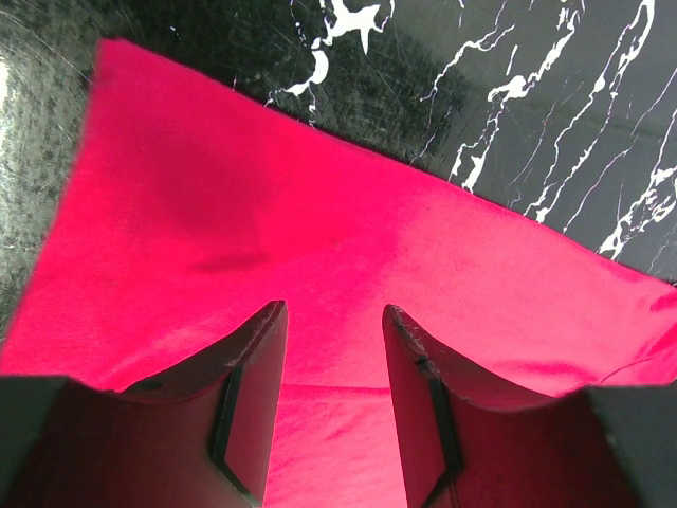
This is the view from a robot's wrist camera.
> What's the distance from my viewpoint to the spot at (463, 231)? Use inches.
about 7.9 inches
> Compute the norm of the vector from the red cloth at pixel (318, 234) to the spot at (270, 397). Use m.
about 0.067 meters
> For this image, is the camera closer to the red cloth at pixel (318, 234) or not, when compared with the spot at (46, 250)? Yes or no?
no
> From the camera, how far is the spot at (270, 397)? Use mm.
about 117 millimeters
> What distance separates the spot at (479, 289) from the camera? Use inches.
about 8.9 inches
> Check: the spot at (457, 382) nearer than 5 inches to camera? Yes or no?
yes
